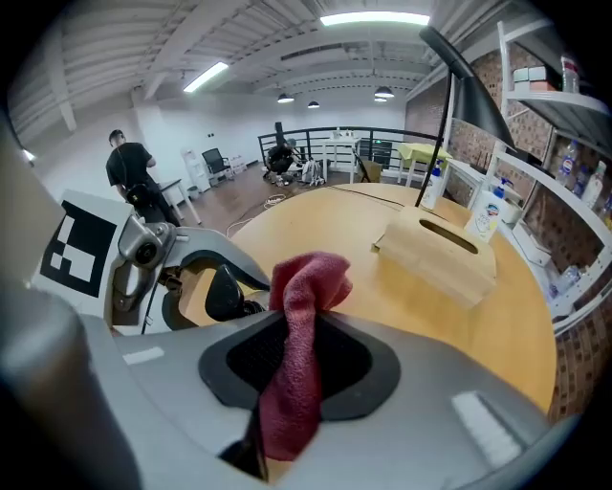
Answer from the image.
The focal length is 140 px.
> Less than 20 cm from the camera: is that where pixel (x=417, y=195) is?
no
> What is the Euclidean distance between pixel (x=334, y=157) and pixel (x=397, y=194) (centimetres)? Leave out the unit.
294.8
> From where this photo was taken, how far away is pixel (x=265, y=117) (centimetres)? Leave out the unit.
381.0
> What's the distance to pixel (x=408, y=304) from the camera position (centimetres)? Leave out the unit.
20.2
> In this image, is pixel (x=411, y=160) over 100 cm away from the camera?
yes
> How far off is pixel (x=397, y=194) from whoever took this picture (centimetres)? Leave out the unit.
47.7
> what is distance of pixel (x=371, y=345) to the camera
Report lengths in centimetres. Leave out the unit.
5.2
